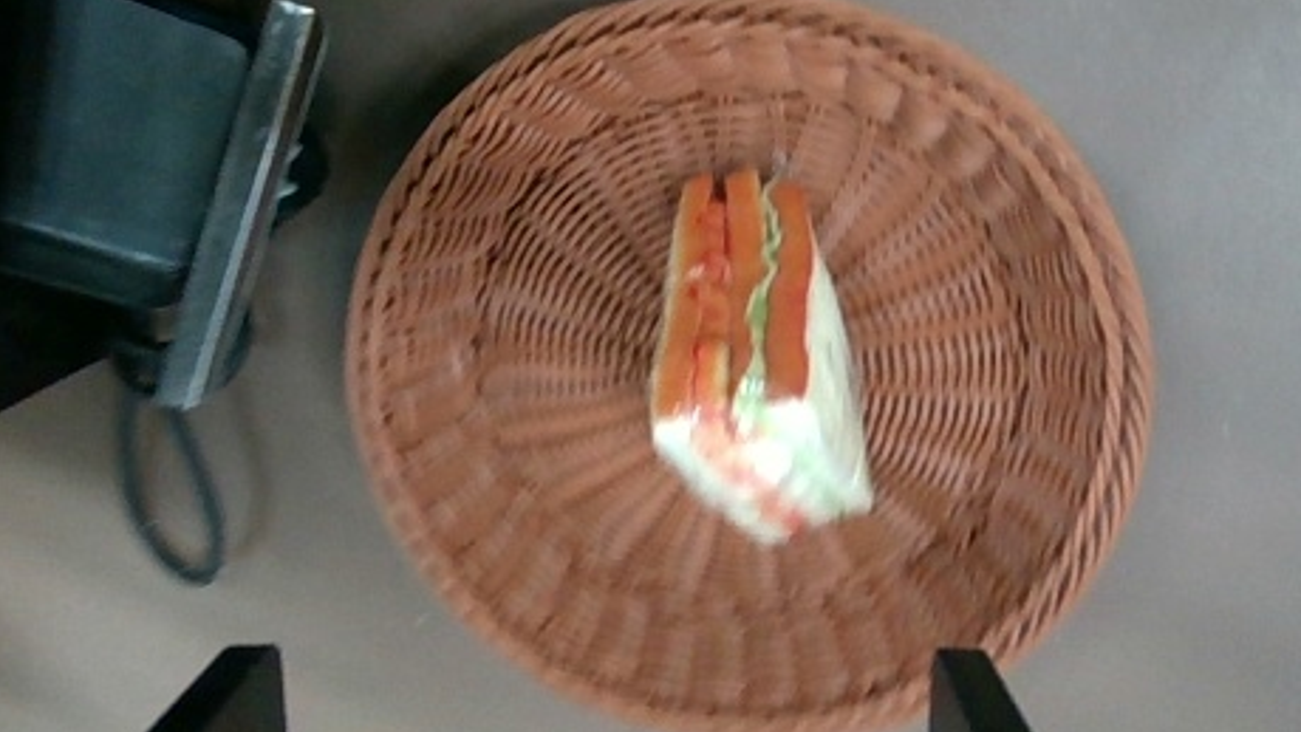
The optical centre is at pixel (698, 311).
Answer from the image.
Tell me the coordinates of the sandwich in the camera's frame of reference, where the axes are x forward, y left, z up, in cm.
(31.4, -1.7, -2.6)
